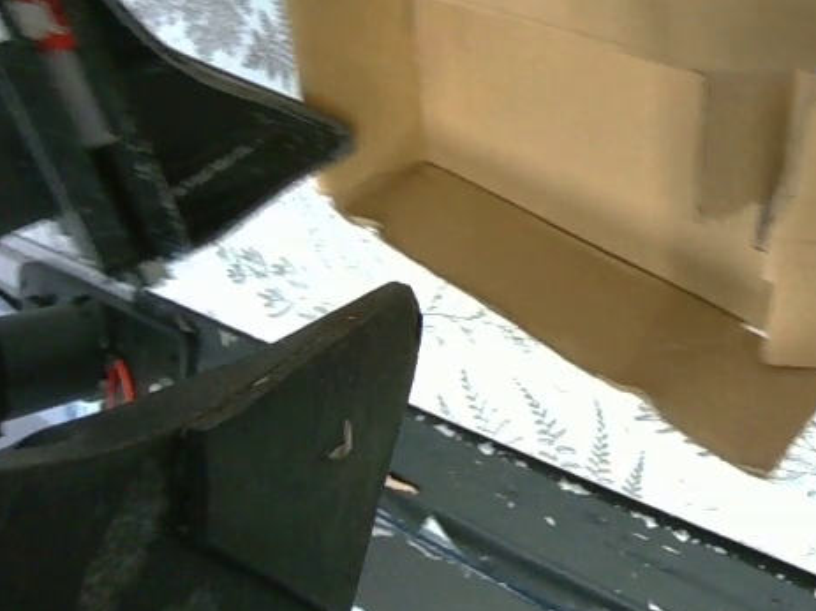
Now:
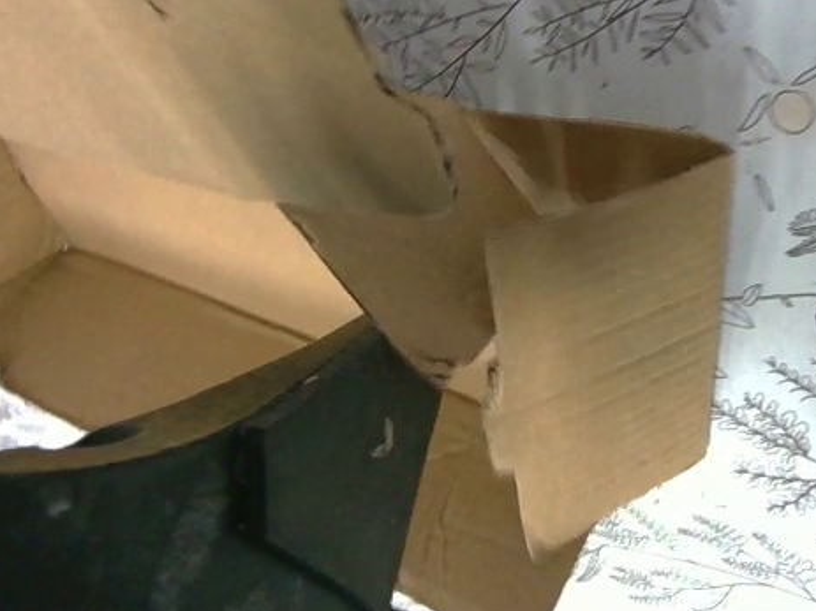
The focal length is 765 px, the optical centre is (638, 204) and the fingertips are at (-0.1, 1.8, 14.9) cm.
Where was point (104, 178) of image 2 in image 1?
[484, 104]
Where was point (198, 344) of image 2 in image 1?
[516, 237]
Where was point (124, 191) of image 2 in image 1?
[496, 115]
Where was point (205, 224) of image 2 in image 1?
[552, 146]
